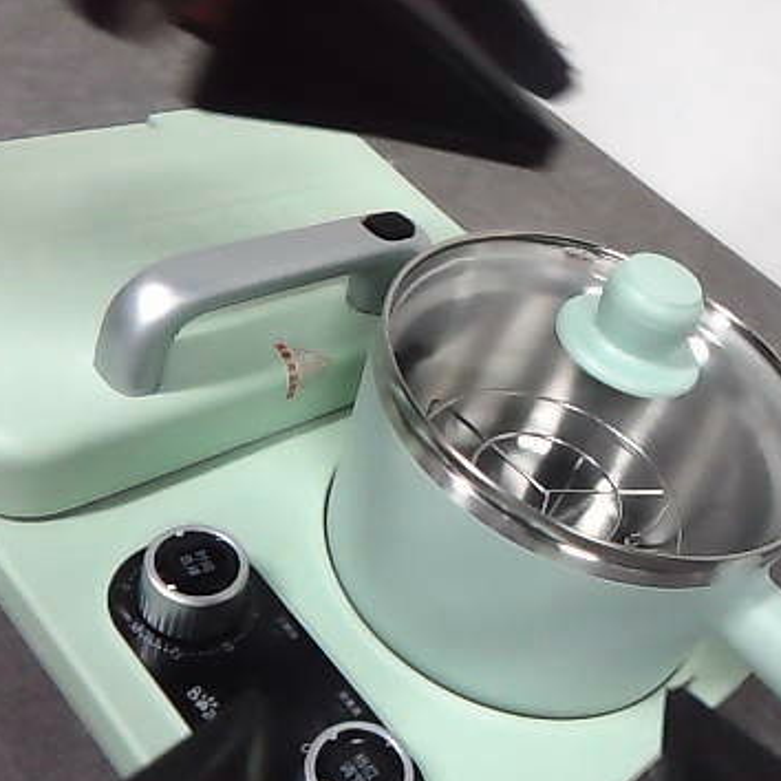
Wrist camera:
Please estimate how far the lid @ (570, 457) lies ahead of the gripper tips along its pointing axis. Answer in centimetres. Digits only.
25.9

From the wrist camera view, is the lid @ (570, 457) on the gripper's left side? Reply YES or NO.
NO

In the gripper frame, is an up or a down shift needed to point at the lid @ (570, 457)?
down

